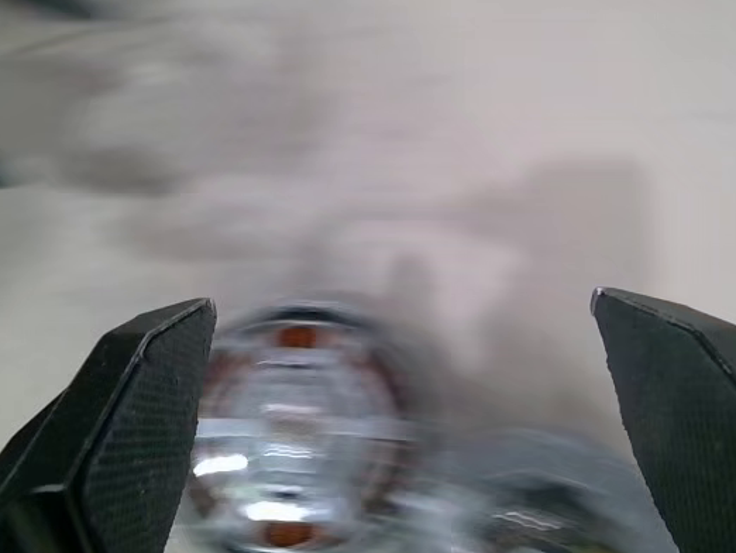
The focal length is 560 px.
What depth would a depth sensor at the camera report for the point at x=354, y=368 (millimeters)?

About 197 millimeters

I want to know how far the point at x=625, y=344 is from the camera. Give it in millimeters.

About 94 millimeters

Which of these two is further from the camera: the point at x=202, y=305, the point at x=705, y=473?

The point at x=202, y=305

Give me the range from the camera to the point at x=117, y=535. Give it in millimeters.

About 65 millimeters

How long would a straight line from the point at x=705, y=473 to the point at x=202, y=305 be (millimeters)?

About 81 millimeters

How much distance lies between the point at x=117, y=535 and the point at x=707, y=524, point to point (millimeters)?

About 73 millimeters

